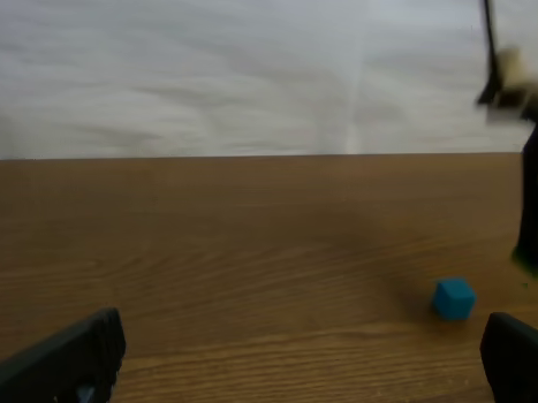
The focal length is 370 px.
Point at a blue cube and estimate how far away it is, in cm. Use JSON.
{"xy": [453, 301], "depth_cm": 33.8}
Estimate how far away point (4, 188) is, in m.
0.488
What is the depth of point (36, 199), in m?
0.469
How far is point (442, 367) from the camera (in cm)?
30.0
